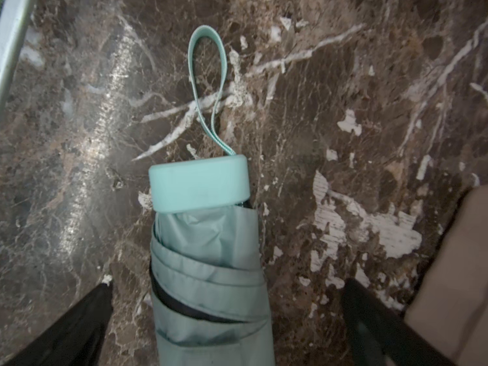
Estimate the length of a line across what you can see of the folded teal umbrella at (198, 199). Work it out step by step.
Physical size: about 5.1 cm
Edge pixels: (153, 204), (249, 194)
Size in pixels = sqrt((249 - 153)^2 + (204 - 194)^2) = 97 px
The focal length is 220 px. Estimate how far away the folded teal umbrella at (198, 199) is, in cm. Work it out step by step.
Distance from the camera = focal length * physical size / size in pixels = 220 * 5.1 / 97 = 11.6 cm
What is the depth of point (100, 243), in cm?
13.5
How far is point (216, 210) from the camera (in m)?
0.112
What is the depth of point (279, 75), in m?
0.141
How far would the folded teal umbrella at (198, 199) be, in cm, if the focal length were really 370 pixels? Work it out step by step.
Distance from the camera = focal length * physical size / size in pixels = 370 * 5.1 / 97 = 19.5 cm
